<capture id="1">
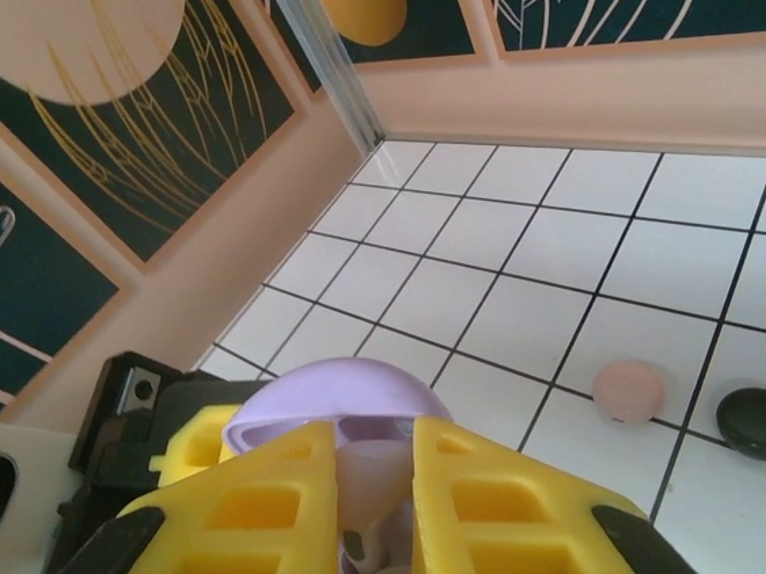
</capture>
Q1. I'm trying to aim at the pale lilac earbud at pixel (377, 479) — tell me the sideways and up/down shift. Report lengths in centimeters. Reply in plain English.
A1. The move is 0.0 cm right and 0.4 cm down.

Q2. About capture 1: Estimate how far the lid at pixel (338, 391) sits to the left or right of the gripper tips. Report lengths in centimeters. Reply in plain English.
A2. 0.7 cm left or so.

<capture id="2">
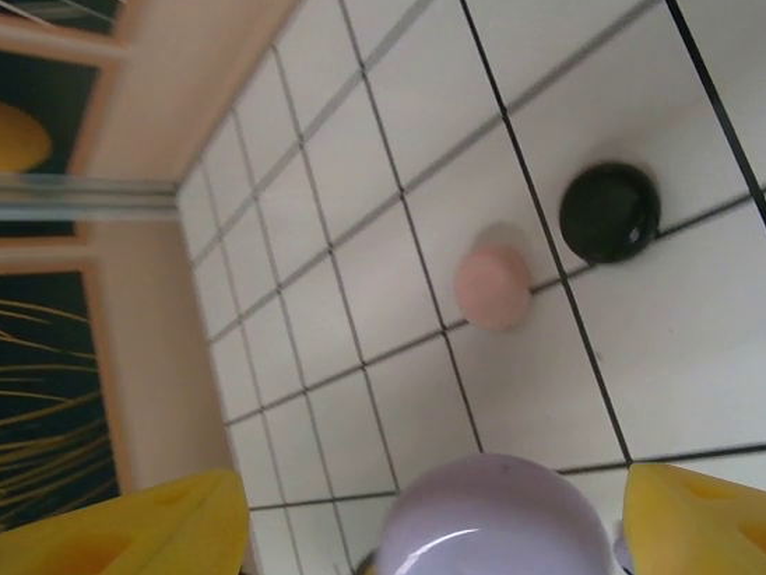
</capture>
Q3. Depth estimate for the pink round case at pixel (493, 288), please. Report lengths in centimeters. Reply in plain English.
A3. 30.8 cm from the camera.

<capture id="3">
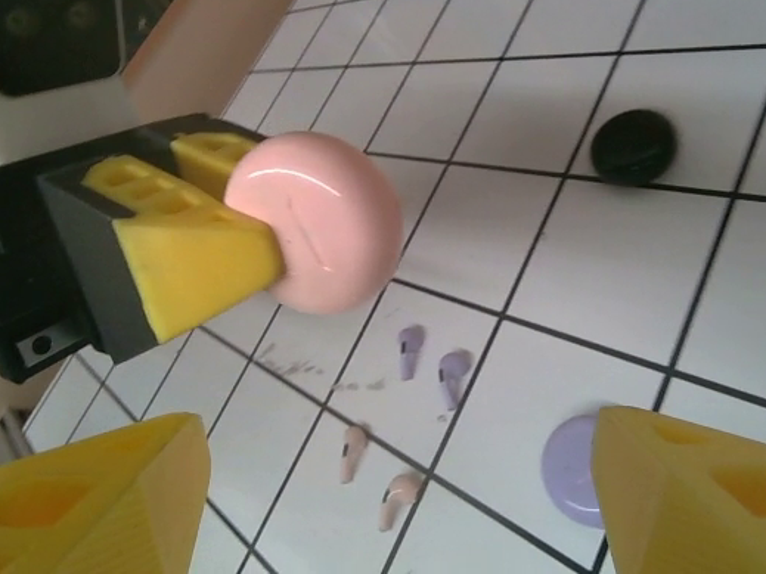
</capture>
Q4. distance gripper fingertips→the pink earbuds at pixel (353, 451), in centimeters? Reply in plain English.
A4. Approximately 28.9 cm.

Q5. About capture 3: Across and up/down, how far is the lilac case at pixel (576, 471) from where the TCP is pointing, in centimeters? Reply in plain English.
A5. Roughly 8.4 cm right and 14.6 cm down.

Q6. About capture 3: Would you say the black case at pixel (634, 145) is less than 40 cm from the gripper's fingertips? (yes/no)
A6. Yes

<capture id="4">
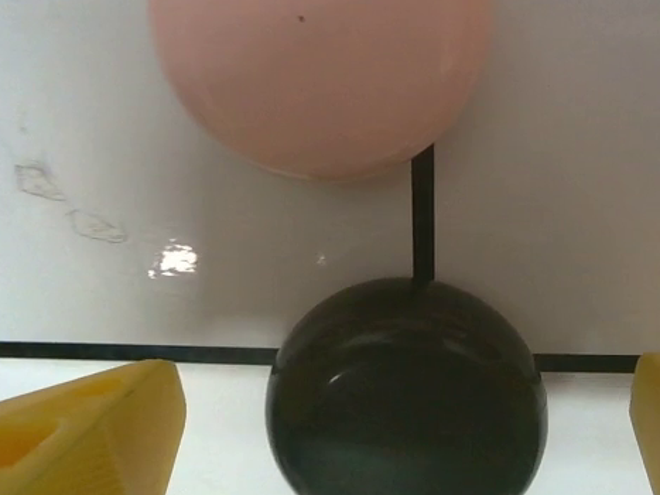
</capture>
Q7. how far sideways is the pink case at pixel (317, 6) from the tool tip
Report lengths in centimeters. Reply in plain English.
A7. It comes to 1.2 cm left.

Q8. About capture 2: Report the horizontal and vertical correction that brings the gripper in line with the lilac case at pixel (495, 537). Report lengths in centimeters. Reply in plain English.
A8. 1.2 cm right and 1.5 cm down should do it.

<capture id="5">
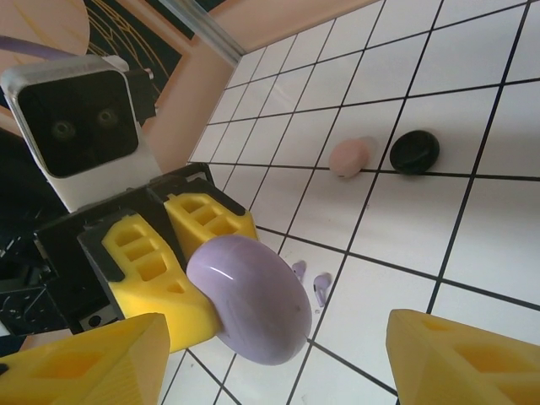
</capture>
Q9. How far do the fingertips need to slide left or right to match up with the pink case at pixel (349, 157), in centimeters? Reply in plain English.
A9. My estimate is 9.1 cm right.

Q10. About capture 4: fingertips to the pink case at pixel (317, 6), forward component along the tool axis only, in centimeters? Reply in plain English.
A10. About 1.0 cm.

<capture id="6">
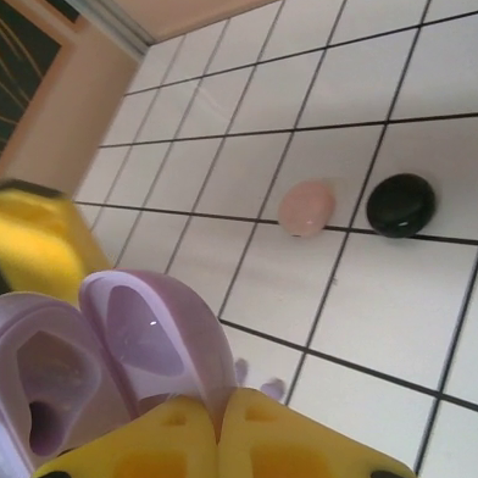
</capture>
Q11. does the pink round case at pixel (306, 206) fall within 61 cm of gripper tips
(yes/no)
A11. Yes

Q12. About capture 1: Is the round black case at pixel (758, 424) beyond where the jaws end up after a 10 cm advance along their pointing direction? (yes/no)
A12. Yes

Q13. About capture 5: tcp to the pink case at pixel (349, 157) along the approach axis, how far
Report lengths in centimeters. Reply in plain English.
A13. Something like 30.9 cm.

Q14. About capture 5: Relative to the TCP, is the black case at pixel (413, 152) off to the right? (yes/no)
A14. Yes

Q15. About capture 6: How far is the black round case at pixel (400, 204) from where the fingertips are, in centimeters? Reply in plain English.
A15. About 28.3 cm straight-line.

